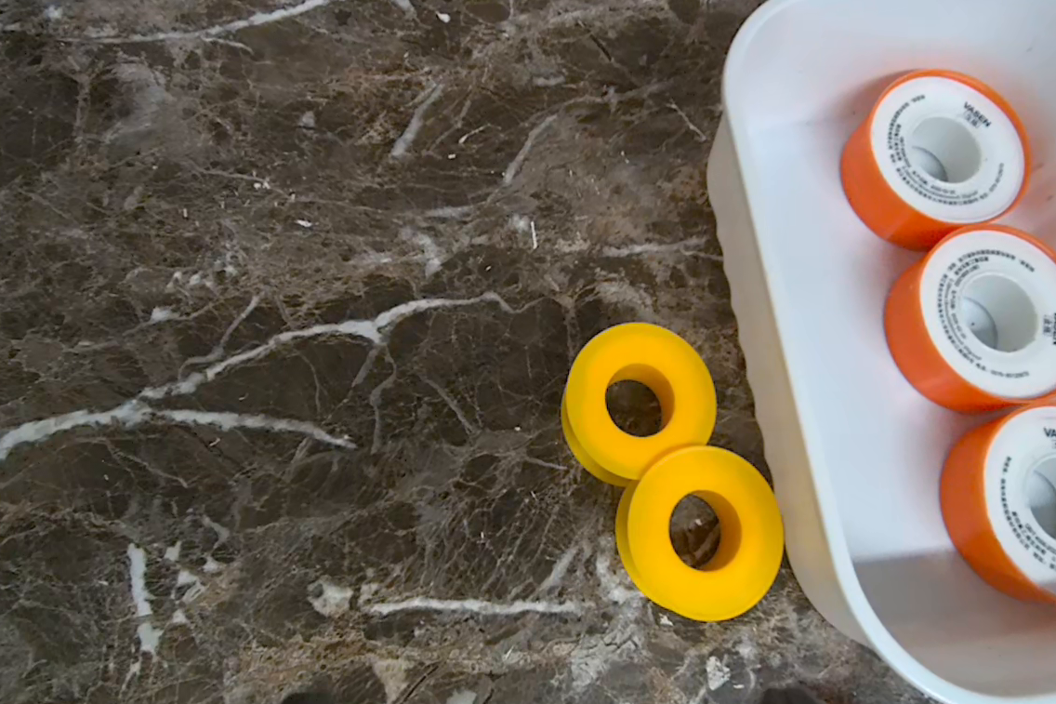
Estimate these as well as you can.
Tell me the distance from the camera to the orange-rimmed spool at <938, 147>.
280 mm.
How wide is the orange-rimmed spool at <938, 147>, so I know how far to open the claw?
78 mm.
